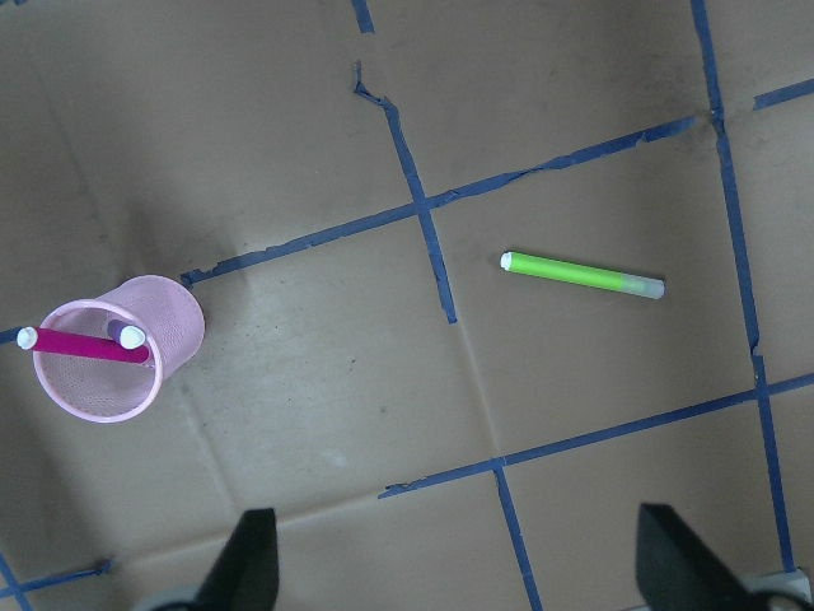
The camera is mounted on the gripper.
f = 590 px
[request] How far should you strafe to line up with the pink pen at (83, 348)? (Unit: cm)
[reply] Left by 24 centimetres.
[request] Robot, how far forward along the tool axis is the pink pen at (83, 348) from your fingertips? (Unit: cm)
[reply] About 25 centimetres.
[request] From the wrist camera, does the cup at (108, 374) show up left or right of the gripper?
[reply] Left.
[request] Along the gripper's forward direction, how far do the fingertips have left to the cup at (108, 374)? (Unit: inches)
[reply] About 12 inches.
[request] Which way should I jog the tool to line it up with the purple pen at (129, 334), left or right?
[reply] Left.
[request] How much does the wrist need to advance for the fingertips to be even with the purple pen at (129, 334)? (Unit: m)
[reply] About 0.23 metres.
